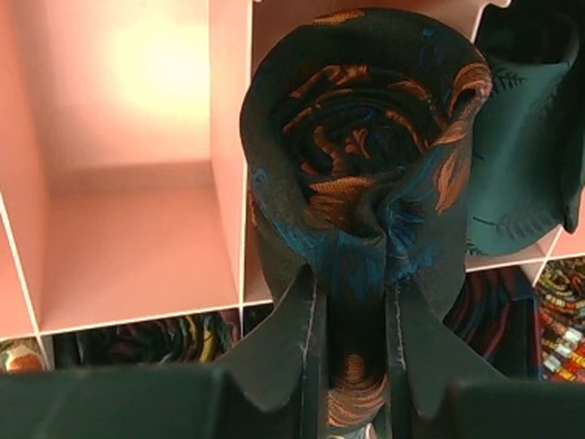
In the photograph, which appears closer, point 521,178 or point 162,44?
point 521,178

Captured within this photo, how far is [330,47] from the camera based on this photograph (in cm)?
15.7

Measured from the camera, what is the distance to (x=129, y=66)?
0.210 metres

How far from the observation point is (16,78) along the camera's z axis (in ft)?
0.627

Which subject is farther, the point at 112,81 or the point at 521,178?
the point at 112,81

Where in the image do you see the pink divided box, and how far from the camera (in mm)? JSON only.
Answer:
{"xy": [122, 114], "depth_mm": 221}

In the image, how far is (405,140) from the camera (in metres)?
0.148

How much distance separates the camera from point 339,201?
0.433 feet

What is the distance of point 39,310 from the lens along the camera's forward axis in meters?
0.189

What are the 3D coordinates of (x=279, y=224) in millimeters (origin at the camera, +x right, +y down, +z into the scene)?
(-3, 1, 133)

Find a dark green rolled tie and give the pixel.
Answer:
[545, 114]

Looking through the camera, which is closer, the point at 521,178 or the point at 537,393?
the point at 537,393

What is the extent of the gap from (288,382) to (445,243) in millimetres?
75

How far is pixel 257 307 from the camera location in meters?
0.215

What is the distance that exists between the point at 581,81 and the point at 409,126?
0.057 m

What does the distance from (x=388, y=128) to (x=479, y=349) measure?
0.417 feet

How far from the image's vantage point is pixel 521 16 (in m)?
0.181

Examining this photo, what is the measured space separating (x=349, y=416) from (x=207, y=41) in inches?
5.31

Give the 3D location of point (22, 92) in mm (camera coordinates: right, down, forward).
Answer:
(-83, -40, 200)
